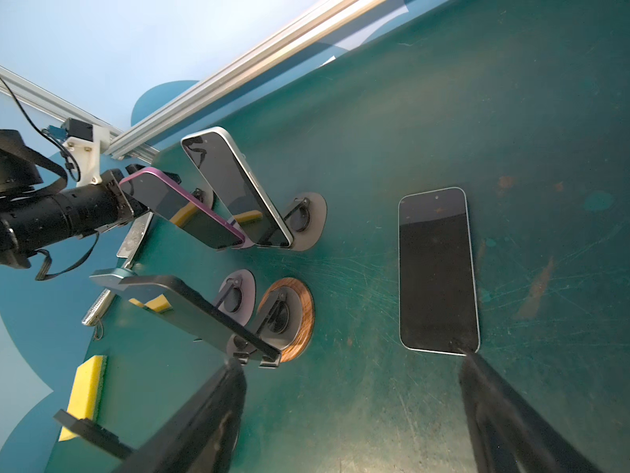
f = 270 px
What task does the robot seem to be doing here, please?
It seems to be handling phones, perhaps placing them on stands or taking them off.
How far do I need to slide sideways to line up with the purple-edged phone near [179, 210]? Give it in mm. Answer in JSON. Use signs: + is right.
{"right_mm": -207}
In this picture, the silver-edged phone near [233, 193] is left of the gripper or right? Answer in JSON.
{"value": "left"}
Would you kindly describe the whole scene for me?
A gripper's dark fingers reach in over a scratched green table, where one phone lies flat and others rest on stands with round bases. Part of a black robot arm and a yellow object can be seen on the left. Behind the table are a metal rail and a blue and white background.
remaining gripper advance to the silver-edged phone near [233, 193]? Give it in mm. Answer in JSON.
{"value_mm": 215}
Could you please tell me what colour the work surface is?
The work surface is dark green, with some scratches and worn marks on it.
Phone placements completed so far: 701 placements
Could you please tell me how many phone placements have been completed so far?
So far, 701 placements have been completed.
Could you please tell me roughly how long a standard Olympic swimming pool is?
A standard Olympic swimming pool is 50 metres long.
